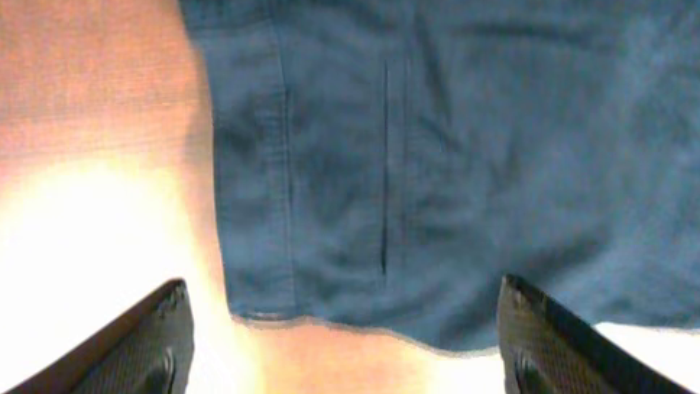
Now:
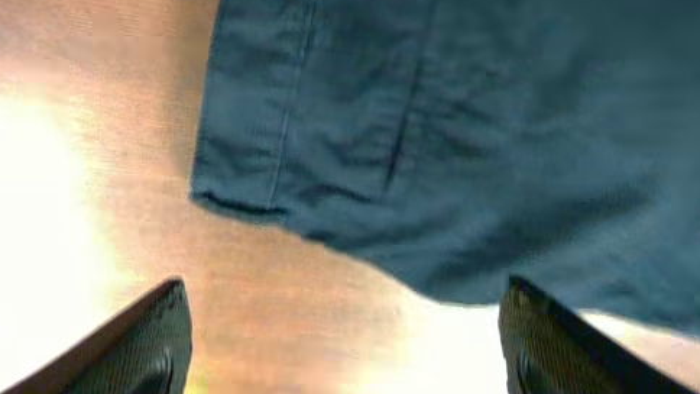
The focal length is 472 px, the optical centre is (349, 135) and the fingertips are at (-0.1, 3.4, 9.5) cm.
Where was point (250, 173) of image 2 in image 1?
[272, 289]
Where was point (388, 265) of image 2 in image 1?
[403, 334]
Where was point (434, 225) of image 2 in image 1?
[432, 295]
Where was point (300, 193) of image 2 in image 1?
[315, 294]
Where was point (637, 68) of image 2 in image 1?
[564, 143]
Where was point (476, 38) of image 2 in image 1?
[427, 146]
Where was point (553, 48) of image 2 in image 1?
[491, 141]
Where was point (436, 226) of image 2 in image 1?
[434, 296]
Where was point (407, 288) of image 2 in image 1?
[424, 349]
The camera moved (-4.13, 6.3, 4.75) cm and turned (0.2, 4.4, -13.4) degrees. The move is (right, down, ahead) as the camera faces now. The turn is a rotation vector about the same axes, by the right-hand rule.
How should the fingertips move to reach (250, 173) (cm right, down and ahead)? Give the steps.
Match in image 1: (272, 289)
Lens distortion: small
Without the rotation = (272, 289) rotated by (-0.2, -4.4, 13.4) degrees = (200, 267)
Parallax in y = 267 - 173 = 94 px
Pixels from centre = 267 - 135 = 132 px
Depth = (focal length * move down - pixels from centre * move ahead) / parallax = (472 * 6.3 - 132 * 4.75) / 94 = (2973.6 - 627) / 94 = 2346.6 / 94 = 25.0 cm
Right of the camera = (x - centre x) * depth / focal length = (250 - 349) * 25.0 / 472 = -5.2 cm
Down from the camera = (y - centre y) * depth / focal length = (173 - 135) * 25.0 / 472 = 2.0 cm
From the fingertips = (right, down, depth) - fingertips = (-5.2, 2.0, 25.0) - (-0.1, 3.4, 9.5) = (-5.1, -1.4, 15.5) cm
Between the fingers? no
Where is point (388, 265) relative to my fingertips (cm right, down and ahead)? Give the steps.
Match in image 1: (403, 334)
Lens distortion: small
Without the rotation = (403, 334) rotated by (-0.2, -4.4, 13.4) degrees = (319, 338)
Parallax in y = 338 - 265 = 73 px
Pixels from centre = 338 - 135 = 203 px
Depth = (focal length * move down - pixels from centre * move ahead) / parallax = (472 * 6.3 - 203 * 4.75) / 73 = (2973.6 - 964.25) / 73 = 2009.35 / 73 = 27.5 cm
Right of the camera = (x - centre x) * depth / focal length = (388 - 349) * 27.5 / 472 = 2.3 cm
Down from the camera = (y - centre y) * depth / focal length = (265 - 135) * 27.5 / 472 = 7.6 cm
From the fingertips = (right, down, depth) - fingertips = (2.3, 7.6, 27.5) - (-0.1, 3.4, 9.5) = (2.4, 4.2, 18.0) cm
Between the fingers? no
